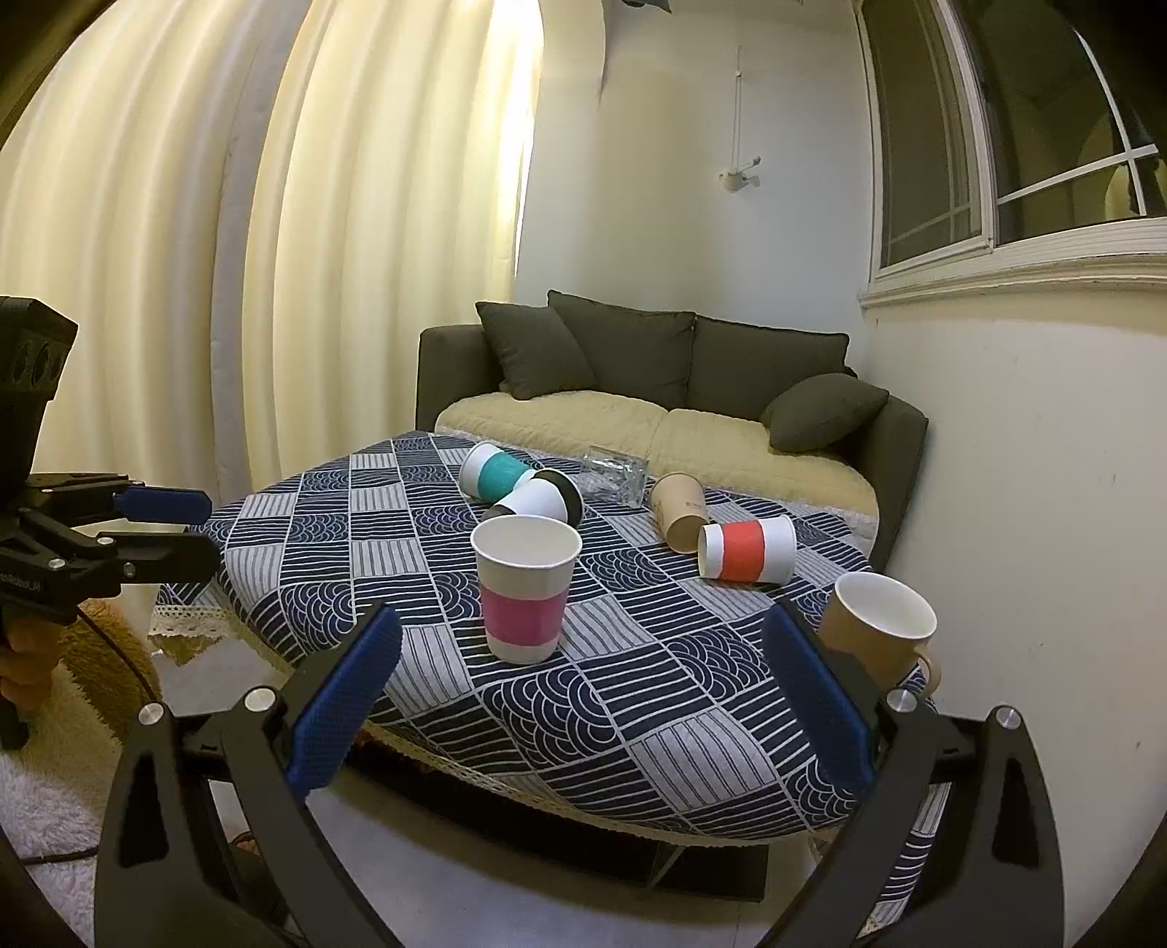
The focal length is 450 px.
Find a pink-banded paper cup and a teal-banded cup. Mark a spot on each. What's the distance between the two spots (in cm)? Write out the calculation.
Pink-banded paper cup: at (520, 620), depth ≈ 28.7 cm
Teal-banded cup: at (488, 475), depth ≈ 53.0 cm
Offset in the image plane ≈ 12.2 cm
Depth offset = 53.0 - 28.7 = 24.3 cm
Distance = sqrt(offset in the image plane^2 + depth offset^2) = sqrt(12.2^2 + 24.3^2) = 27.2 cm
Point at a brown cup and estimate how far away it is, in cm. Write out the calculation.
Position in the image: (678, 498)
Edges: (655, 520), (705, 506)
Size in the image = sqrt((705 - 655)^2 + (520 - 506)^2) = 52 px
Physical size ≈ 5.8 cm
Distance = focal length * physical size / size in the image = 450 * 5.8 / 52 = 50.2 cm
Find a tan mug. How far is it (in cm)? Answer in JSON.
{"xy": [881, 636], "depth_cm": 25.7}
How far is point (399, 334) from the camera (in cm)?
130.2
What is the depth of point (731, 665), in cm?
31.9
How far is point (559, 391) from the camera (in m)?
1.37
